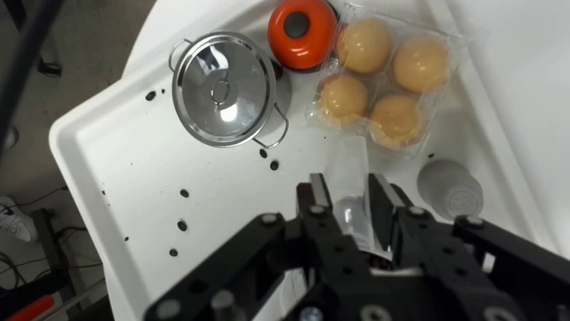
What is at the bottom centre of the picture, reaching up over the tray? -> A black robotic gripper
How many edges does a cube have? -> Twelve
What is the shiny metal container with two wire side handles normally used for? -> Cooking food
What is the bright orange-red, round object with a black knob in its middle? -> It looks like a small pot with a lid.
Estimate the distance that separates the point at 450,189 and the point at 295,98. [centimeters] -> about 16.7 cm
